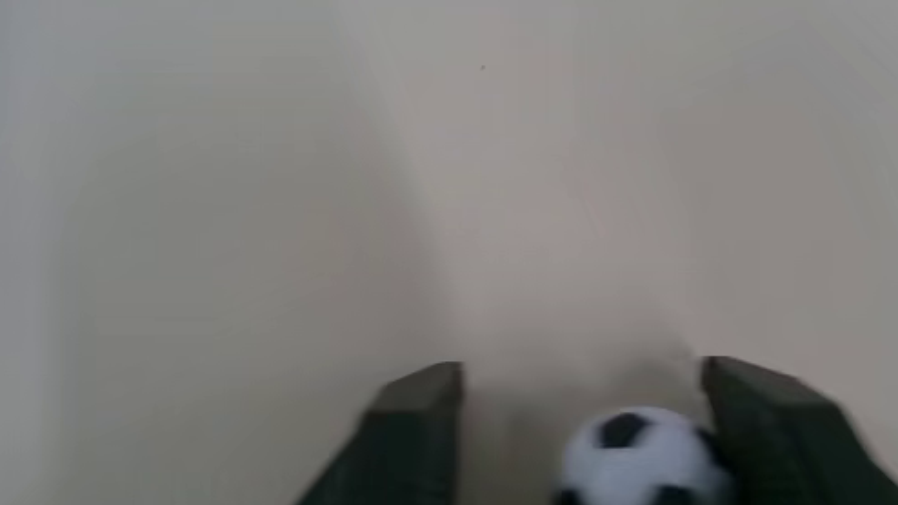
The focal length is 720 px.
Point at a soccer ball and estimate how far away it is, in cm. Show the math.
Position in the image: (644, 498)
Endpoints: (553, 503), (731, 503)
Size in the image = 731 - 553 = 178 px
Actual size ≈ 2.0 cm
Depth = focal length × actual size / size in the image = 720 × 2.0 / 178 = 8.1 cm
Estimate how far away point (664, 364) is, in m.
0.110
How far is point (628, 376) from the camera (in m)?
0.110
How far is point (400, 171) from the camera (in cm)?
12.8
